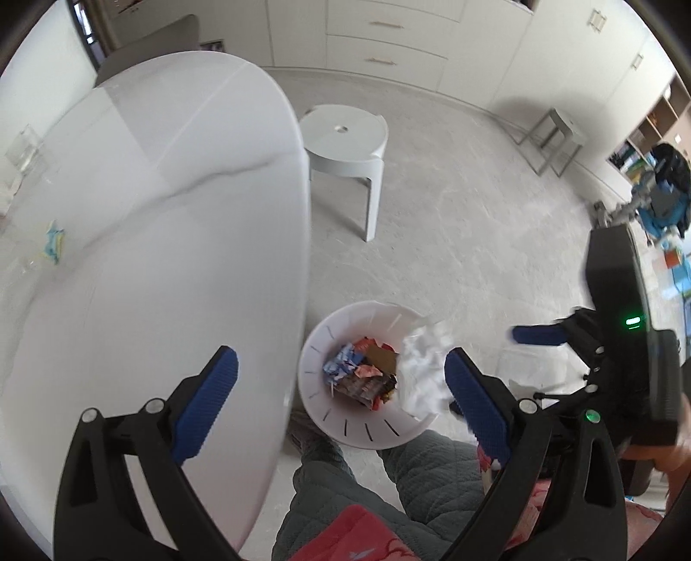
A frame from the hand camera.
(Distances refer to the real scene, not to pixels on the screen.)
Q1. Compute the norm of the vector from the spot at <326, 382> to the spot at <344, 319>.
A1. 6.6 in.

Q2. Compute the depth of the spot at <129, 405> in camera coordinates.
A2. 6.5 in.

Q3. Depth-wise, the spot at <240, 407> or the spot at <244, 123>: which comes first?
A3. The spot at <240, 407>.

